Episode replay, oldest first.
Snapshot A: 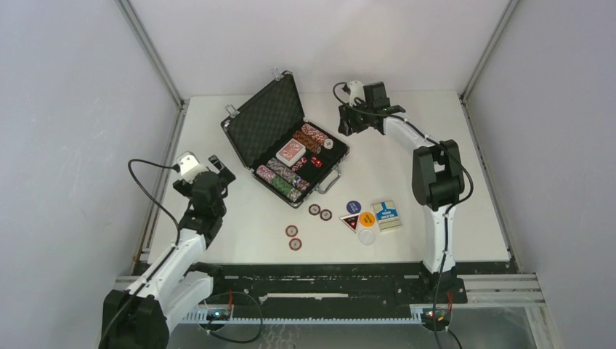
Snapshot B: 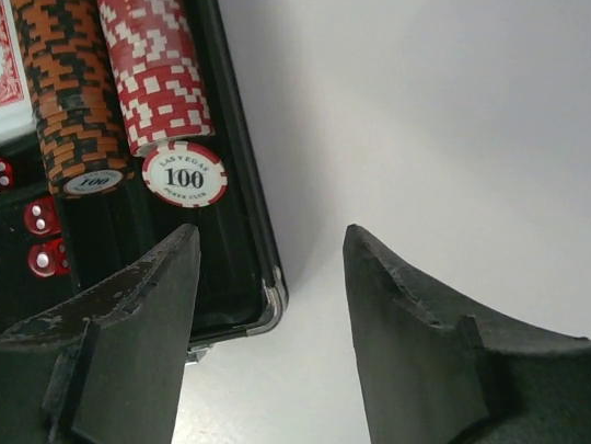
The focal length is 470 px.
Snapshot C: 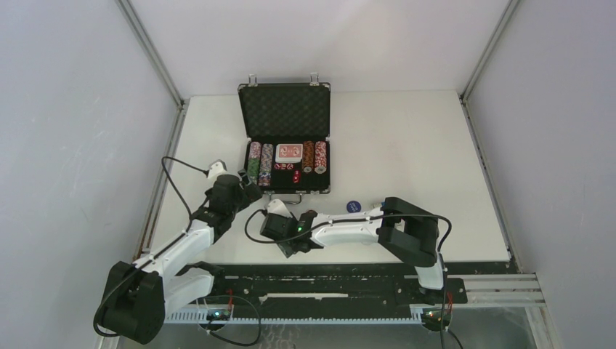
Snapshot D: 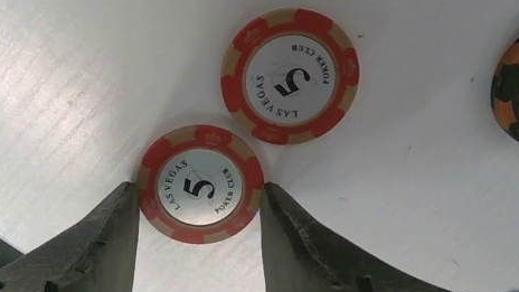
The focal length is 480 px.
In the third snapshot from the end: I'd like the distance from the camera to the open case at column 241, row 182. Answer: It's 0.216 meters away.
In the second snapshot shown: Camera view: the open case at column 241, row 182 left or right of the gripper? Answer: Hmm, left.
